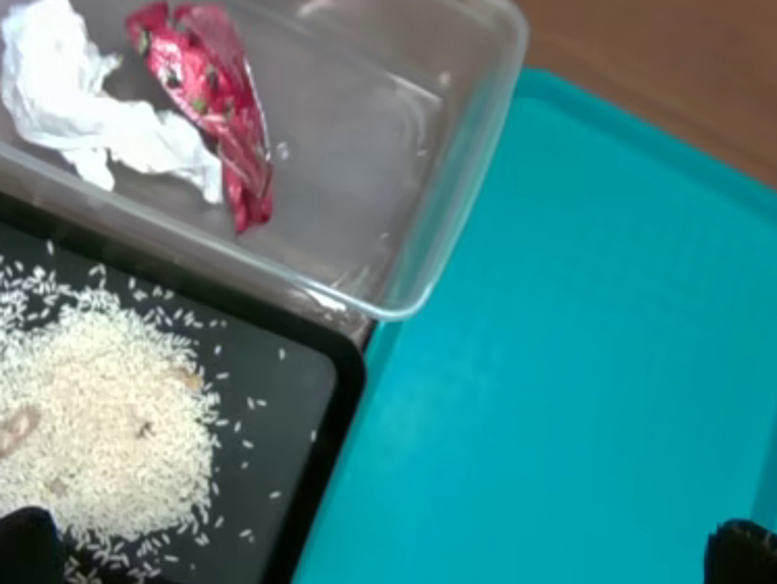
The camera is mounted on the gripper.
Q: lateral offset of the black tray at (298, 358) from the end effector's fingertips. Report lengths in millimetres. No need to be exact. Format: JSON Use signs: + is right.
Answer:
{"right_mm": -54}
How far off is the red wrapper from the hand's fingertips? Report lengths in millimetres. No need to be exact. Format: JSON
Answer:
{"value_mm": 350}
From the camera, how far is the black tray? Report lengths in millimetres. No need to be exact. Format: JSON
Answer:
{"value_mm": 403}
